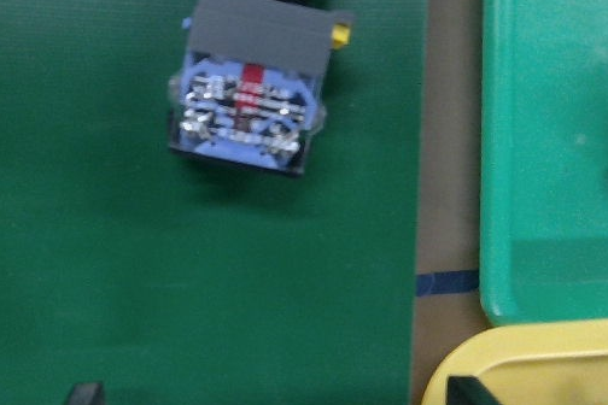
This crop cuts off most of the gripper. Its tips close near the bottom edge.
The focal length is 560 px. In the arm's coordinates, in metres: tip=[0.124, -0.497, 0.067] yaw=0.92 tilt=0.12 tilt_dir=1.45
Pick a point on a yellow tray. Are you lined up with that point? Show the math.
Yellow tray: at (548, 370)
Going straight down, the gripper lands at: (270, 388)
Offset right in the picture ≈ 0.134 m
Offset up in the picture ≈ -0.030 m, ignoring height (the point only appears above the landing spot because of the viewpoint)
Picture right, in the arm's axes = (cos(yaw), sin(yaw)) = (cos(0.92), sin(0.92)) = (0.606, 0.796)
Picture up, in the arm's axes = (-sin(yaw), cos(yaw)) = (-0.796, 0.606)
Move = offset right × picture right + offset up × picture up = 0.134 × (0.606, 0.796) + (-0.030) × (-0.796, 0.606) = (0.105, 0.088) m
New position = tip + move = (0.124, -0.497) + (0.105, 0.088) = (0.229, -0.409) m
Length of the move = √(0.105² + 0.088²) = 0.137 m
Lined up (within 0.02 m)? 0.137 ≥ 0.02, so no
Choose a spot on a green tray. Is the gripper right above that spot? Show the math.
Green tray: at (548, 97)
Going straight down, the gripper lands at: (270, 388)
Offset right in the picture ≈ 0.130 m
Offset up in the picture ≈ 0.090 m
Picture right, in the arm's axes = (cos(yaw), sin(yaw)) = (cos(0.92), sin(0.92)) = (0.606, 0.796)
Picture up, in the arm's axes = (-sin(yaw), cos(yaw)) = (-0.796, 0.606)
Move = offset right × picture right + offset up × picture up = 0.130 × (0.606, 0.796) + 0.090 × (-0.796, 0.606) = (0.007, 0.158) m
New position = tip + move = (0.124, -0.497) + (0.007, 0.158) = (0.131, -0.339) m
Length of the move = √(0.007² + 0.158²) = 0.158 m
Lined up (within 0.02 m)? 0.158 ≥ 0.02, so no
